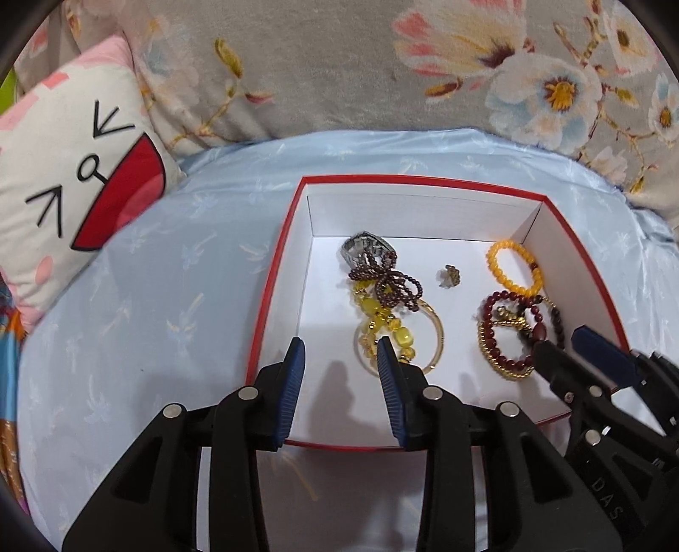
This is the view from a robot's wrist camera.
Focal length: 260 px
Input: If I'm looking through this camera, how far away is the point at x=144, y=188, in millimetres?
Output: 289 millimeters
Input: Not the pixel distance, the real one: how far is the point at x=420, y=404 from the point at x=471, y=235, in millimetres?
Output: 206 millimeters
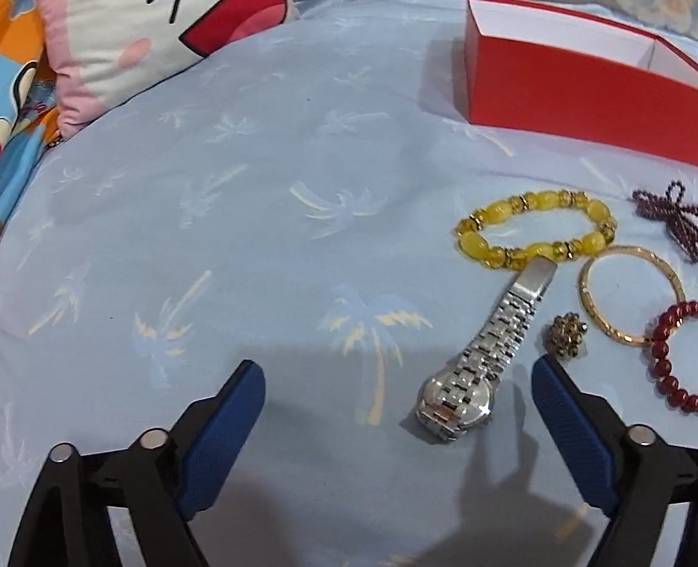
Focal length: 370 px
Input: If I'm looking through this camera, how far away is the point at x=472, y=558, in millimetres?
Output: 88 millimeters
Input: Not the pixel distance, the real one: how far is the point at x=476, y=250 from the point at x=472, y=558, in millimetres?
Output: 123 millimeters
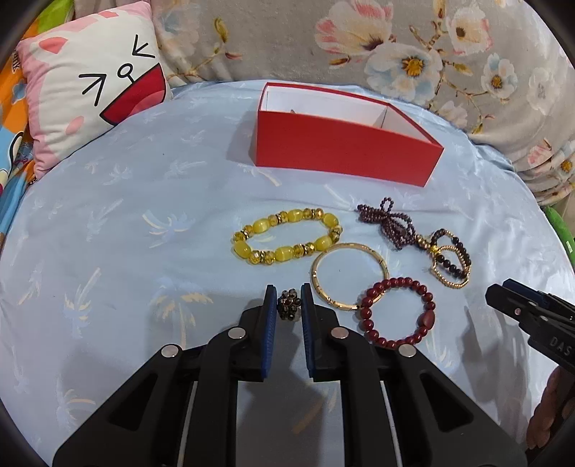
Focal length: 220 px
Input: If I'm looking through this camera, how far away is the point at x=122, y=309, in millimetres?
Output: 113 millimeters
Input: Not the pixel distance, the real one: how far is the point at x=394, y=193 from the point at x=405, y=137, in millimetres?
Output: 69 millimeters
